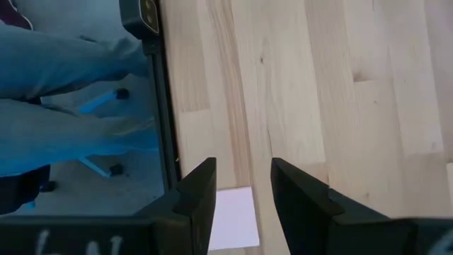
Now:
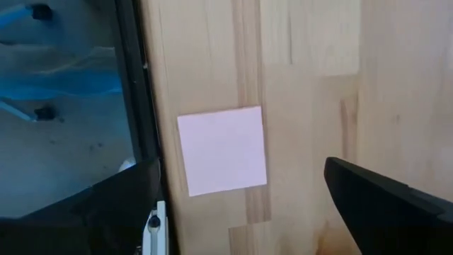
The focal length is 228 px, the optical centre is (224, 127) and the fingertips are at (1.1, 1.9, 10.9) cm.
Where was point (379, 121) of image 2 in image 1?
[352, 197]
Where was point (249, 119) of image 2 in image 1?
[243, 196]
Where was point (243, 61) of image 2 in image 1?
[237, 155]
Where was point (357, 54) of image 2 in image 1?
[323, 149]
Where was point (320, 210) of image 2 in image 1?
out of view
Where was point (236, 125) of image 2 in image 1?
[234, 199]
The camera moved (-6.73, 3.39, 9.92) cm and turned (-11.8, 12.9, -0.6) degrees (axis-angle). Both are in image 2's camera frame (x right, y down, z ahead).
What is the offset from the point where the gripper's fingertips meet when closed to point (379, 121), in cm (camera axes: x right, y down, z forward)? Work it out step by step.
Same point in image 1: (352, 197)
Lens distortion: small
Corrected for the turn = (352, 197) rotated by (11.8, -12.9, 0.6) degrees = (287, 145)
Disparity in x = 287 - 379 = -92 px
Pixels from centre = 287 - 224 = 63 px
Depth = (focal length * move right - pixels from centre * move ahead) / disparity = (228 * (-6.73) - 63 * 9.92) / (-92) = (-1534.44 - 624.96) / (-92) = -2159.4 / (-92) = 23.5 cm
Right of the camera ≈ 16.2 cm
Down from the camera ≈ -0.7 cm
Offset = (right, down, depth) - fingertips = (16.2, -0.7, 23.5) - (1.1, 1.9, 10.9) = (15.1, -2.6, 12.6) cm
Is that point where the fingertips would close? no
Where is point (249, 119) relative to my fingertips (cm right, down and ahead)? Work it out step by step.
Same point in image 1: (243, 196)
Lens distortion: small
Corrected for the turn = (243, 196) rotated by (11.8, -12.9, 0.6) degrees = (191, 147)
Disparity in x = 191 - 249 = -58 px
Pixels from centre = 191 - 224 = -33 px
Depth = (focal length * move right - pixels from centre * move ahead) / disparity = (228 * (-6.73) - (-33) * 9.92) / (-58) = (-1534.44 - (-327.36)) / (-58) = -1207.08 / (-58) = 20.8 cm
Right of the camera = (x - centre x) * depth / focal length = (249 - 224) * 20.8 / 228 = 2.3 cm
Down from the camera = (y - centre y) * depth / focal length = (119 - 127) * 20.8 / 228 = -0.7 cm
Offset = (right, down, depth) - fingertips = (2.3, -0.7, 20.8) - (1.1, 1.9, 10.9) = (1.2, -2.6, 9.9) cm
Is that point where the fingertips would close? no
